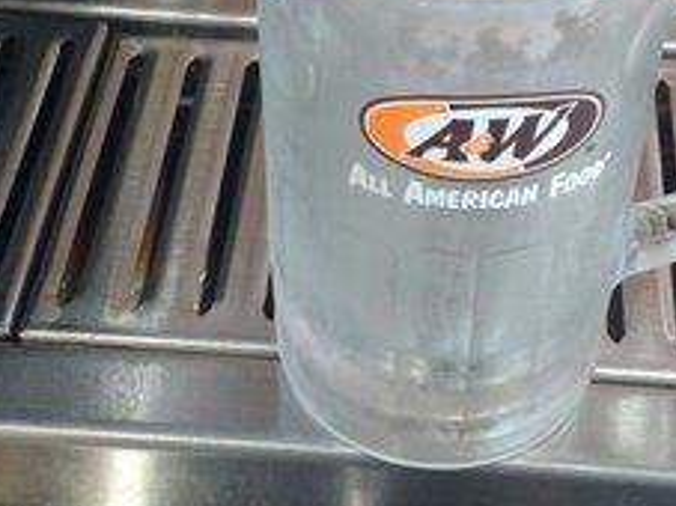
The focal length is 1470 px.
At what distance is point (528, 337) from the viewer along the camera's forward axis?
360 mm

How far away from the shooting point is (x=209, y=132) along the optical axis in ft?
1.53

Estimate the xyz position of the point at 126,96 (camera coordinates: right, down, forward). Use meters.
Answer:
(-0.07, -0.05, 0.48)

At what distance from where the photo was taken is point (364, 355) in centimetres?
37

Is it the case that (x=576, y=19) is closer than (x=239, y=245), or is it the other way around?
(x=576, y=19)

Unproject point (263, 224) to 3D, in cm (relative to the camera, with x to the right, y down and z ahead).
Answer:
(-2, -1, 44)

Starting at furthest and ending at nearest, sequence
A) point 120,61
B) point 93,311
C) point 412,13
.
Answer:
point 120,61, point 93,311, point 412,13

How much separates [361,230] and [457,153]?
0.14 feet

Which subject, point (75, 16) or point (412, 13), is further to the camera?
point (75, 16)

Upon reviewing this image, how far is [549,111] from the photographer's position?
291 mm

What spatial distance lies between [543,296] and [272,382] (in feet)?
0.29

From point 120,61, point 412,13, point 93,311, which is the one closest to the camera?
point 412,13

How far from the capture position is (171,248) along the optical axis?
437mm

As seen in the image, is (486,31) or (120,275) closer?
(486,31)

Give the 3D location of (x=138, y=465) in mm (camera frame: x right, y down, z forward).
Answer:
(-53, 57, 398)

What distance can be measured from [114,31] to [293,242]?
178mm

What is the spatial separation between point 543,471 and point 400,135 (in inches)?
5.0

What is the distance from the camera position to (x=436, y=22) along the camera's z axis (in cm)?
28

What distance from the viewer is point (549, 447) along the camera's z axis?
38 centimetres

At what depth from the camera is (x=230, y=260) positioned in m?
0.43

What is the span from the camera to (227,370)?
0.41m

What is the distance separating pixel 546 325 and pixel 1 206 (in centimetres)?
18

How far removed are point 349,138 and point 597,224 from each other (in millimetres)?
66
